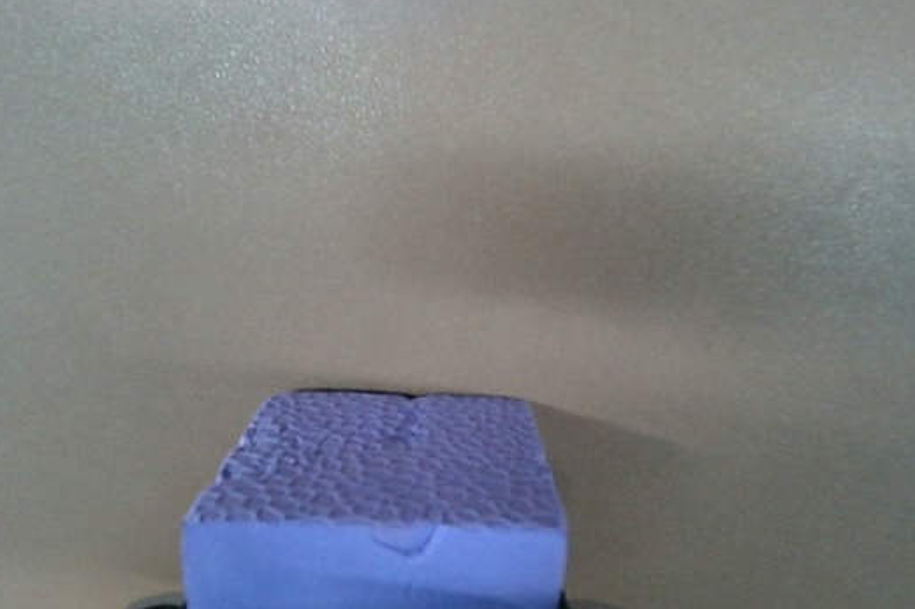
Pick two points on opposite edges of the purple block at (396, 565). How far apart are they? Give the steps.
True size: about 5.9 cm
Edge pixels: (183, 565), (563, 565)
Size in pixels = 563 - 183 = 380 px
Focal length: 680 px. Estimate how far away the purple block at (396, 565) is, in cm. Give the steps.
Depth = focal length * true size / size in pixels = 680 * 5.9 / 380 = 10.6 cm
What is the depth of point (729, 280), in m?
0.143
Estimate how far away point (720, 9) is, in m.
0.130
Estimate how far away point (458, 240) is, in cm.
14.8
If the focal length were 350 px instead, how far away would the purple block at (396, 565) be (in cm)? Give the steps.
Depth = focal length * true size / size in pixels = 350 * 5.9 / 380 = 5.4 cm
